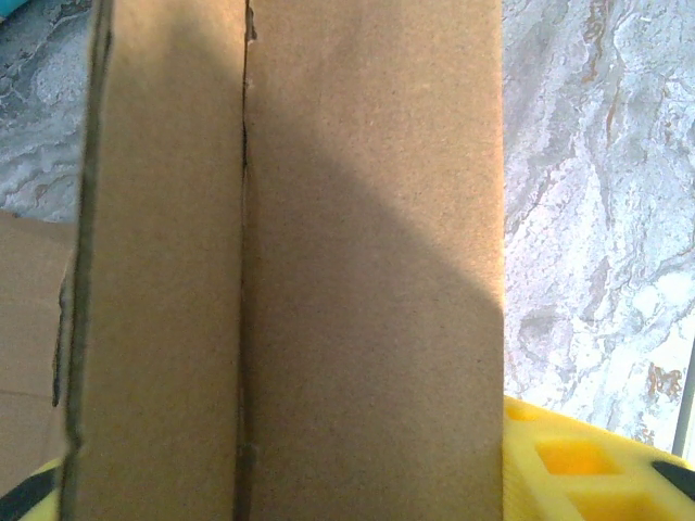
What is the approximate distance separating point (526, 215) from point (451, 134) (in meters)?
0.181

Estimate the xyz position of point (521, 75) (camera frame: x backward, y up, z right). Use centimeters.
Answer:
(-24.5, 10.8, 9.8)

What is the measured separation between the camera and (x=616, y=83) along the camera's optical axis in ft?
0.787

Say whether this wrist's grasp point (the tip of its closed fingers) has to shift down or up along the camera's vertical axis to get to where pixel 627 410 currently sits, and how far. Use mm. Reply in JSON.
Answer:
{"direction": "down", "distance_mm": 43}

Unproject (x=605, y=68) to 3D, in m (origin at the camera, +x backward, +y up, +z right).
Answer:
(-0.241, 0.110, 0.145)

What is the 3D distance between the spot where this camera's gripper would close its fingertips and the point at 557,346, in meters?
0.171

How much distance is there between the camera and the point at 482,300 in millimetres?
71

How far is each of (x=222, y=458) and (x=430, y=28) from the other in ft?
0.256

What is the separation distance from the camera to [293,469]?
0.071 meters

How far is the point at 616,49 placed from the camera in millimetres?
242

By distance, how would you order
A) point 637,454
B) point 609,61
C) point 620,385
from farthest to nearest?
1. point 609,61
2. point 620,385
3. point 637,454

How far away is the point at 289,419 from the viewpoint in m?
0.071

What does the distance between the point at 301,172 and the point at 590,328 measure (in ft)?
0.686

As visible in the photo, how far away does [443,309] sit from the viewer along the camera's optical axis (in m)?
0.071

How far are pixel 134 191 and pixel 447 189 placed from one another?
0.047 m

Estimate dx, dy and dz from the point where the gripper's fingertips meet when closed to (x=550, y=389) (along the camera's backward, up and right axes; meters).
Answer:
(-0.130, -0.032, 0.102)

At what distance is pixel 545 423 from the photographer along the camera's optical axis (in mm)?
75

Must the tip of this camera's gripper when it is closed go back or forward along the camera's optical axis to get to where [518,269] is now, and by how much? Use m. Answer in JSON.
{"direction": "forward", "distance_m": 0.139}

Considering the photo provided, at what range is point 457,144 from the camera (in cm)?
7.2

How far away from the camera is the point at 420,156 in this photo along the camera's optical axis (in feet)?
0.237

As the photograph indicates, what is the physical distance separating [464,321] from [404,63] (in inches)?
1.78

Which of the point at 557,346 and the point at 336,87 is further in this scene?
the point at 557,346

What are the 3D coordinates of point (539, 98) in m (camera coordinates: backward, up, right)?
(-0.242, 0.093, 0.107)

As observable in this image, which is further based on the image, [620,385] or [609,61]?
[609,61]

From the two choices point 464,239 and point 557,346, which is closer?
point 464,239

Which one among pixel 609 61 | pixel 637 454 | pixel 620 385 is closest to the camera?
pixel 637 454
